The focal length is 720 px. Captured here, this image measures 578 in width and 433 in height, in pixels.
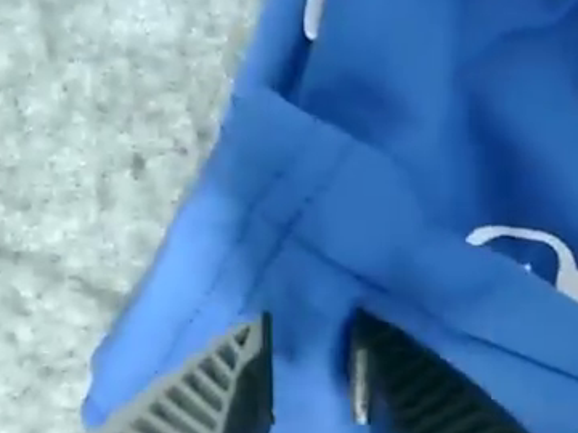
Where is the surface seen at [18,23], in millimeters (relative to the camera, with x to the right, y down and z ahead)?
(-51, -37, 142)

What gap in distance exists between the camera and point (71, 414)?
17.0 cm

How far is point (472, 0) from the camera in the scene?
5.41 inches

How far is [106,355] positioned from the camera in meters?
0.158

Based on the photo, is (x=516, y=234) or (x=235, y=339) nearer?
(x=235, y=339)

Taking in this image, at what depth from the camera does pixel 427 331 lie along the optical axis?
14.3cm

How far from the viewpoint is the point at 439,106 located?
143 mm

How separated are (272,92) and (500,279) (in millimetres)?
57

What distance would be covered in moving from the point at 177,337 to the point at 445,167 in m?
0.064

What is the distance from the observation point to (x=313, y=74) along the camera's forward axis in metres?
0.139

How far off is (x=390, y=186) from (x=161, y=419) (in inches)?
2.33

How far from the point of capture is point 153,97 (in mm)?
145

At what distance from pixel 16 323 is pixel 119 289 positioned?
0.079ft

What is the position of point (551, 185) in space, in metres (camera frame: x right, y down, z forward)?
(0.055, -0.007, 0.148)

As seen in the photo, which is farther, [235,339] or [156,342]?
[156,342]

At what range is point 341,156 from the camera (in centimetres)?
13.3
